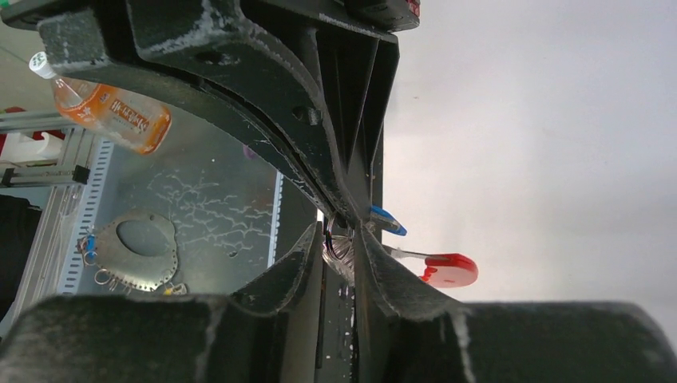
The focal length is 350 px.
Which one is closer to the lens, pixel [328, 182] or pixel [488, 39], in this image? pixel [328, 182]
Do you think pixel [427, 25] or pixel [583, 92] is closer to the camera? pixel [583, 92]
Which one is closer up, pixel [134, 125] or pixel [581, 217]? pixel [581, 217]
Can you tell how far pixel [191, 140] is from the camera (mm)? 595 mm
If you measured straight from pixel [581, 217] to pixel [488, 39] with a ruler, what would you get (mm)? 299 mm
